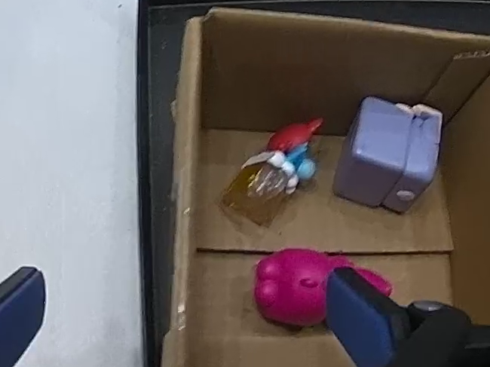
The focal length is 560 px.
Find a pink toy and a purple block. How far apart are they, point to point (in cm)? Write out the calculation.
Pink toy: at (291, 278), depth: about 24.4 cm
Purple block: at (379, 135), depth: about 26.3 cm
Difference across the image: about 8.0 cm
Depth difference = 26.3 - 24.4 = 1.9 cm
Total distance = sqrt(difference across the image^2 + depth difference^2) = sqrt(8.0^2 + 1.9^2) = 8.2 cm
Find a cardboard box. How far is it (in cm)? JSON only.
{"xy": [476, 244], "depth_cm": 25.6}
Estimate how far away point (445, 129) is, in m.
0.294
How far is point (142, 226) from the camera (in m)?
0.270
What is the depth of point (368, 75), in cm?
26.2
